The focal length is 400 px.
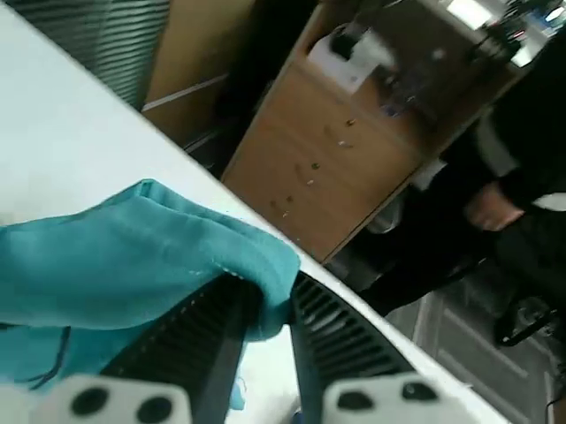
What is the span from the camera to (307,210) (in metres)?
1.630

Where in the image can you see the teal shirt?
(132, 256)

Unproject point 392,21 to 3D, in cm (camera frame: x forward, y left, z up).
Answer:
(131.3, -33.0, 62.6)

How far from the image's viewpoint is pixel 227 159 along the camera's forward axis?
2029 millimetres

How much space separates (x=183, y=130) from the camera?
6.022 ft

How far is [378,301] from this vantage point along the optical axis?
59.78 inches

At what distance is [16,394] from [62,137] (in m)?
0.300

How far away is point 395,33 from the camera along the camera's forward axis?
4.343 ft

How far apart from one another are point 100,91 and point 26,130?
0.133 metres

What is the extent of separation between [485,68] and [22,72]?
1235 millimetres

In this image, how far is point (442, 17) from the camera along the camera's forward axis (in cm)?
122.2

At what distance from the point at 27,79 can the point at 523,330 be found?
6.890 feet

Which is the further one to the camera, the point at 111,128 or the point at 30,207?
the point at 111,128

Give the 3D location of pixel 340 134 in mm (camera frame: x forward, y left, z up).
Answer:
(1399, -170, 273)

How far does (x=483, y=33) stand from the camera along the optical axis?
1.180m

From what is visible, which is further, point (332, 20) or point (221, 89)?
point (221, 89)

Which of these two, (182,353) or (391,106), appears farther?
(391,106)

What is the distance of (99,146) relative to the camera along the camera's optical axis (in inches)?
19.86
